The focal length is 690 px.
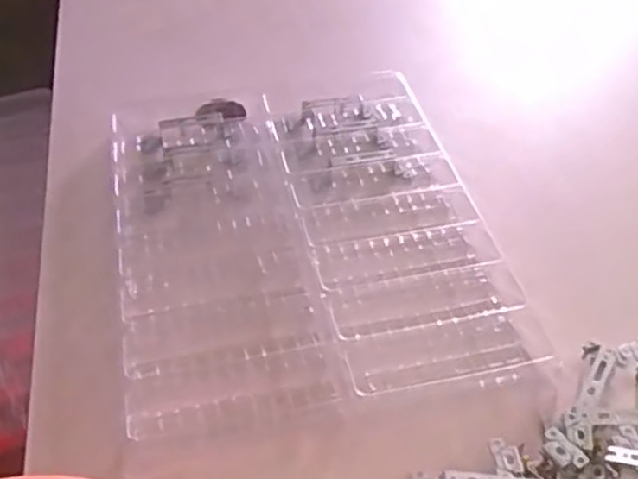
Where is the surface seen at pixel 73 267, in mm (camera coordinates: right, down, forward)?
(-223, 25, 626)

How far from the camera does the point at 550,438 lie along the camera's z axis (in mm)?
494

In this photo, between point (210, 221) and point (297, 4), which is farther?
point (297, 4)

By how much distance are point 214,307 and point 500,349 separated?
0.815ft

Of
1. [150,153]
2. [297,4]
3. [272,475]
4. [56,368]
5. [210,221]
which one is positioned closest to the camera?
[272,475]

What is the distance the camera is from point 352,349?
0.56 meters

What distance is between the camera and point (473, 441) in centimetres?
51.1

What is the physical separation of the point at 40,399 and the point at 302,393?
205 millimetres

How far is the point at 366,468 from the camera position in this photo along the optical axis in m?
0.50

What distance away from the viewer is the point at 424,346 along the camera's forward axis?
0.57 m

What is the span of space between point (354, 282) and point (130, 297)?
0.651ft

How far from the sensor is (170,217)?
2.267 ft

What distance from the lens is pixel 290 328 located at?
1.936 ft

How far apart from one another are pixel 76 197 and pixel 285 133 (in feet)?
0.79

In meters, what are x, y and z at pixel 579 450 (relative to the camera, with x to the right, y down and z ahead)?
(0.183, 0.148, 0.484)

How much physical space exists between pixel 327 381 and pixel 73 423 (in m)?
0.20

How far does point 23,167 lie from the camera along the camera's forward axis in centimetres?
84.3

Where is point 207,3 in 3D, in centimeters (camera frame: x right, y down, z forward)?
(-17.8, -37.6, 109.2)

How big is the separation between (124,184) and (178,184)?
6.6 cm

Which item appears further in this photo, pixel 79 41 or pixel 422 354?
pixel 79 41

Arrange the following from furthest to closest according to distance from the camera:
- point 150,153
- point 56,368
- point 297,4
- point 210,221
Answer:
point 297,4
point 150,153
point 210,221
point 56,368

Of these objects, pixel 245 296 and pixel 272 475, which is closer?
pixel 272 475

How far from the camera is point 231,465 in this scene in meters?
0.51
